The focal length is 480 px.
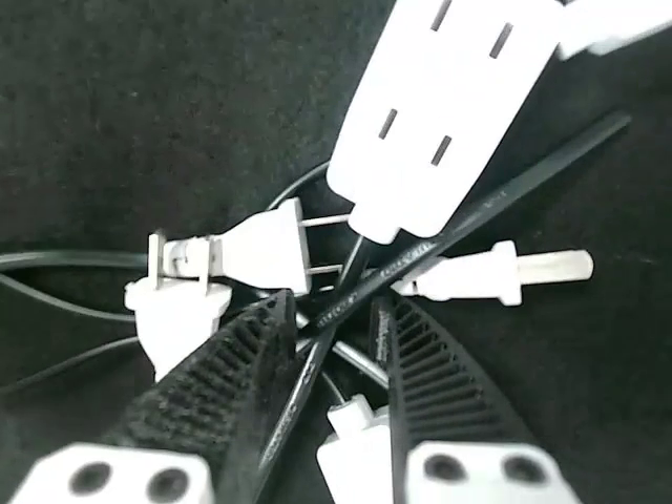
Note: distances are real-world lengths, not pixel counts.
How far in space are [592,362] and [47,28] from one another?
169 millimetres

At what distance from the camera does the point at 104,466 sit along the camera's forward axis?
7.5 cm

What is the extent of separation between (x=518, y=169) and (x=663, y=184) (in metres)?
0.033

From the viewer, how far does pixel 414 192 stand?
10.6 centimetres

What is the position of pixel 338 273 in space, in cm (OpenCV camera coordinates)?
(0.2, 0.8, 12.9)

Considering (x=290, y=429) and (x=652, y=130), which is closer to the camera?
(x=652, y=130)

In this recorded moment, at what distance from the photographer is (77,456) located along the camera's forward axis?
7.6 centimetres

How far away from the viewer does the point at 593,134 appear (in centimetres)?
11.2

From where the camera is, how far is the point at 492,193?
11.7 centimetres

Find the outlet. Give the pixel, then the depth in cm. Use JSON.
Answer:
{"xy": [446, 114], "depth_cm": 10.0}

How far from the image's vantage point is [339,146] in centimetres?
10.7

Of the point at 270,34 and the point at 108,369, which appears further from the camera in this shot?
the point at 108,369

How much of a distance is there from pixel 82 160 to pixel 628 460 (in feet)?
0.570

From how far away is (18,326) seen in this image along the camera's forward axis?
0.150m

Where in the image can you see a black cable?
[494, 205]

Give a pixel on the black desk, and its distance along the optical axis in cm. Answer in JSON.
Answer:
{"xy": [126, 104], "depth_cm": 12.8}

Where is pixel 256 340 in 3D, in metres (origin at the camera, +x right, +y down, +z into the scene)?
(-0.016, 0.022, 0.107)

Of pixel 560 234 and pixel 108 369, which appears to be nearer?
pixel 560 234

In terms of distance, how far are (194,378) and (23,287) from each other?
0.085m

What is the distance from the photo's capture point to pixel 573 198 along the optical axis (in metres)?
0.117
